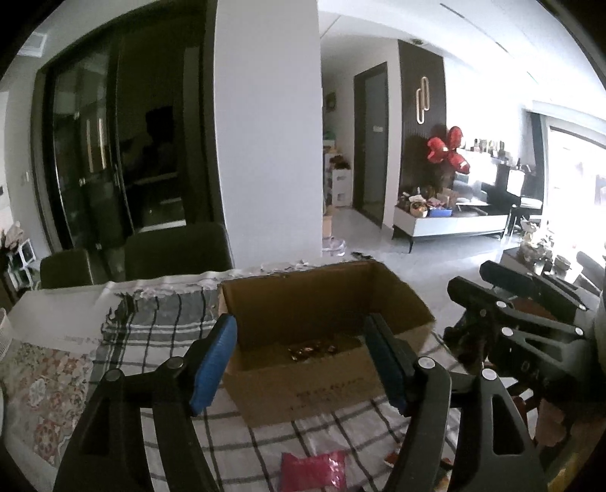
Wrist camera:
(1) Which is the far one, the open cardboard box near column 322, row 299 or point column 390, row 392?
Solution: The farther one is the open cardboard box near column 322, row 299.
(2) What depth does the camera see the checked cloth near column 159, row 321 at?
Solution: Somewhere near 1.4 ft.
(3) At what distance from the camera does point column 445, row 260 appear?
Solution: About 6.8 ft.
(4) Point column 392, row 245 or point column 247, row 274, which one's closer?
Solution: Point column 247, row 274 is nearer the lens.
